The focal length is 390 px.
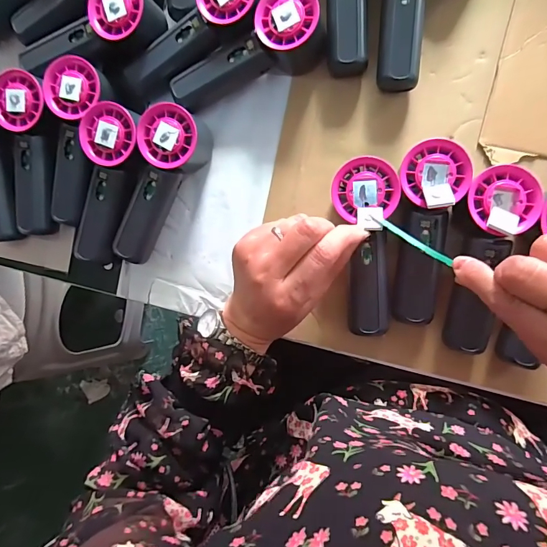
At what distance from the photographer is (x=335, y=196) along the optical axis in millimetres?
328

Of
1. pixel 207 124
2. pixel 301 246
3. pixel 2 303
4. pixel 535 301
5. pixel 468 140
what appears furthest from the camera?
pixel 2 303

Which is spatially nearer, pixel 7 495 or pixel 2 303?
pixel 2 303

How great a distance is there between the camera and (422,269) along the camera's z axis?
1.106ft

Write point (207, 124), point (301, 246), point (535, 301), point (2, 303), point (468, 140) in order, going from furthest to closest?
1. point (2, 303)
2. point (207, 124)
3. point (468, 140)
4. point (301, 246)
5. point (535, 301)

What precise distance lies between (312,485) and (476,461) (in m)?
0.15

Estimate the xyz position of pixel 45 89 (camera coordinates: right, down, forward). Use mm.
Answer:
(-216, -175, 372)

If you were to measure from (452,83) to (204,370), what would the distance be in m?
0.35

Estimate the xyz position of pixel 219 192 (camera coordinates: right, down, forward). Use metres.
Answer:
(-0.055, -0.084, 0.401)

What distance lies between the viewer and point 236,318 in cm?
34.6

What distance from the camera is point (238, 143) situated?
39.4 centimetres

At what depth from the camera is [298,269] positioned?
28.1 centimetres

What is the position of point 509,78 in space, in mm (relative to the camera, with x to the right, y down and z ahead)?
(219, -181, 344)

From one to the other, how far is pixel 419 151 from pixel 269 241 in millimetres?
148

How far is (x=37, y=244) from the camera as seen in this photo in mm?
445

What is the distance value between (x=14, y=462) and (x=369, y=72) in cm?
177.0

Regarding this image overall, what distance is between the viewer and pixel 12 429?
4.801 ft

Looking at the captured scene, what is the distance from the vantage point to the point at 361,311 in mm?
347

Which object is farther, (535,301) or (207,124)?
(207,124)

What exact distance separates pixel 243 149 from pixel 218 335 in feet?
0.62

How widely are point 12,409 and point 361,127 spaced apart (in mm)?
1588

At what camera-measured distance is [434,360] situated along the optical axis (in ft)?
1.19
